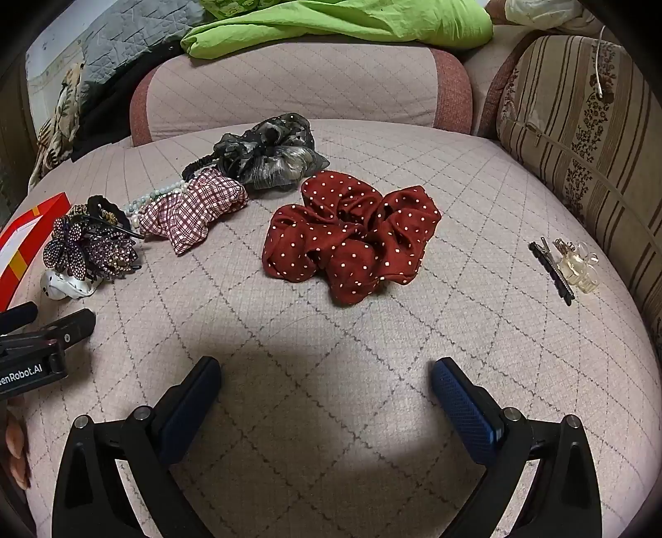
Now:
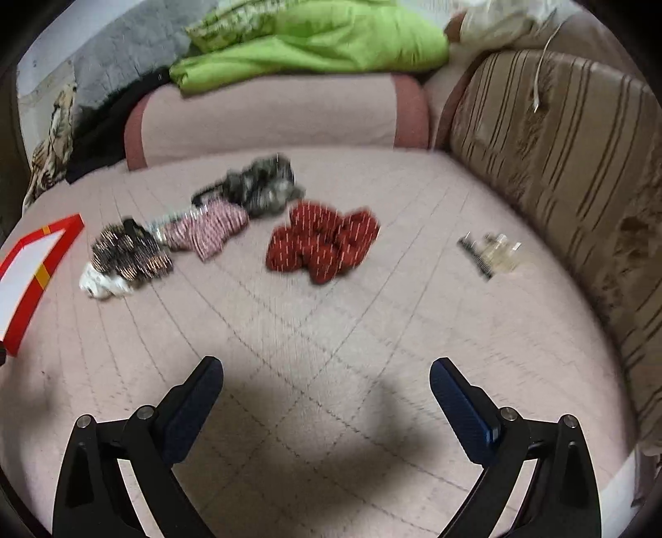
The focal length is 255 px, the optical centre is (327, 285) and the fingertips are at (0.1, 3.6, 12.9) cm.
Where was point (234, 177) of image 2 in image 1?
[232, 140]
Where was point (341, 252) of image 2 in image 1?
[382, 252]
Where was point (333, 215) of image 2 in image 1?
[369, 194]
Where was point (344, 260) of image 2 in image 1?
[387, 267]
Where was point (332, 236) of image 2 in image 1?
[367, 226]
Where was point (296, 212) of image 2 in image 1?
[312, 186]
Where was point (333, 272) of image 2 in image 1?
[367, 286]
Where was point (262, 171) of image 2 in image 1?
[269, 132]
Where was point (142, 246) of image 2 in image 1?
[101, 235]
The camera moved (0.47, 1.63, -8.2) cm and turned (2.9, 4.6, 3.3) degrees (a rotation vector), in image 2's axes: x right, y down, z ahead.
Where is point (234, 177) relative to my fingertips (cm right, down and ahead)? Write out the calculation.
Match in image 1: (232, 140)
Lens distortion: too large to triangulate
Depth by eye ≈ 26.0 cm
Right of the camera ≈ -10.6 cm
Down from the camera ≈ -12.4 cm
Offset = (right, down, depth) - fingertips = (-10.6, -12.4, 26.0) - (0.1, 3.6, 12.9) = (-10.7, -16.0, 13.1) cm
Between the fingers? no
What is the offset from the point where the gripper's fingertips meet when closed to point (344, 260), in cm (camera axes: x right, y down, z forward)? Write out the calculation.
Match in image 1: (387, 267)
Lens distortion: small
Without the rotation = (387, 267) rotated by (-2.9, -4.6, -3.3) degrees = (365, 277)
Parallax in x = 365 - 344 = 21 px
Pixels from centre = 365 - 327 = 38 px
Depth = (focal length · move right - pixels from centre · move ahead) / parallax = (255 · 0.47 - 38 · (-8.2)) / 21 = (119.85 - (-311.6)) / 21 = 431.45 / 21 = 20.5 cm
Right of the camera = (x - centre x) · depth / focal length = (344 - 327) · 20.5 / 255 = 1.4 cm
Down from the camera = (y - centre y) · depth / focal length = (260 - 285) · 20.5 / 255 = -2.0 cm
Offset = (right, down, depth) - fingertips = (1.4, -2.0, 20.5) - (0.1, 3.6, 12.9) = (1.3, -5.6, 7.6) cm
Between the fingers? no
